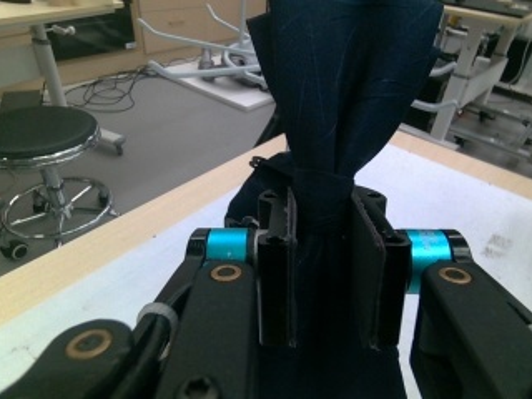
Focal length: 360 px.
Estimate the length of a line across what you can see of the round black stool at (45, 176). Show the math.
True size ~ 39.3 cm
Edges: (21, 108), (66, 234)
Apparent size = sqrt((66 - 21)**2 + (234 - 108)**2) = 134 px
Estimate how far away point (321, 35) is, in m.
0.09
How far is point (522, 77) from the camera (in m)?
3.02
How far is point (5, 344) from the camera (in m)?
0.28
